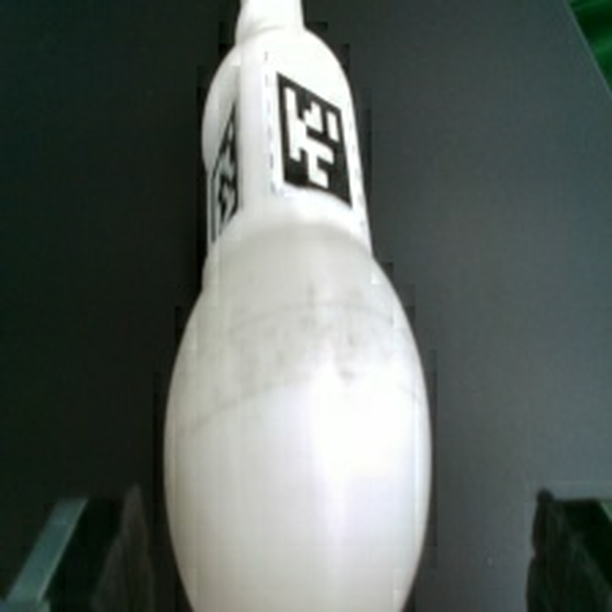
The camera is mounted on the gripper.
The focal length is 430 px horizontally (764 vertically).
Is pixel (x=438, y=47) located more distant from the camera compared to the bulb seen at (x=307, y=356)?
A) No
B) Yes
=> B
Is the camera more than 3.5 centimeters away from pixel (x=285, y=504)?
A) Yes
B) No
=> A
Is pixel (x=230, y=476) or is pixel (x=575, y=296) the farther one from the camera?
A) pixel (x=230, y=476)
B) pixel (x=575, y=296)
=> B
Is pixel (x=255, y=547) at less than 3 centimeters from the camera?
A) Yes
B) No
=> B
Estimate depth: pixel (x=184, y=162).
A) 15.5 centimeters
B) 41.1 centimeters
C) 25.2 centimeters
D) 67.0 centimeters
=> A
